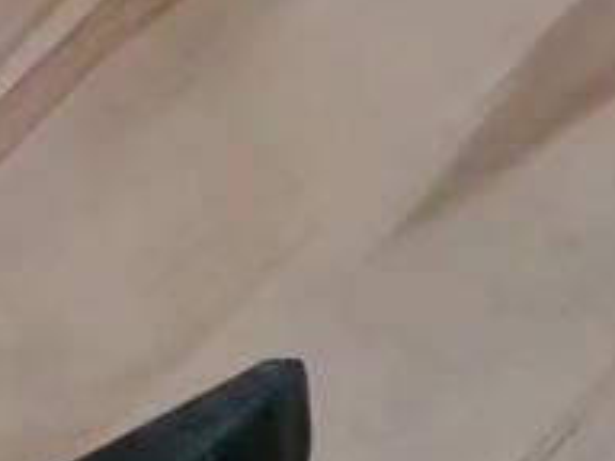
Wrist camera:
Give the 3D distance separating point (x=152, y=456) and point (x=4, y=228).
about 24.3 cm
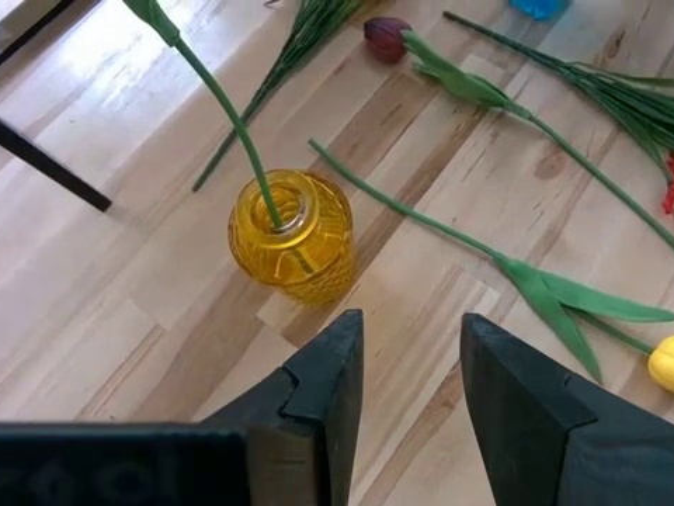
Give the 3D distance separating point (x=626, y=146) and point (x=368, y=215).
about 20.4 cm
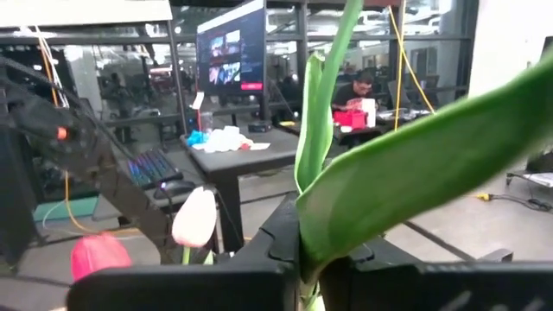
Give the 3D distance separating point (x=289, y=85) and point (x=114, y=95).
about 204.3 cm
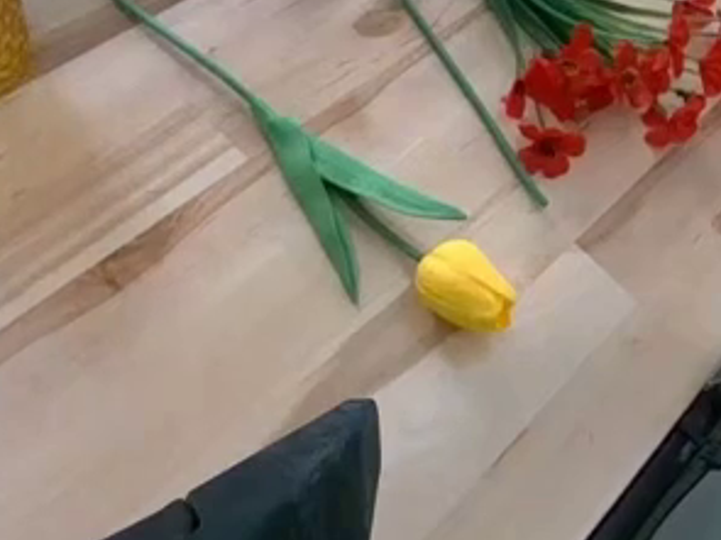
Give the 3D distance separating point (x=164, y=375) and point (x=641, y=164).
about 26.0 cm
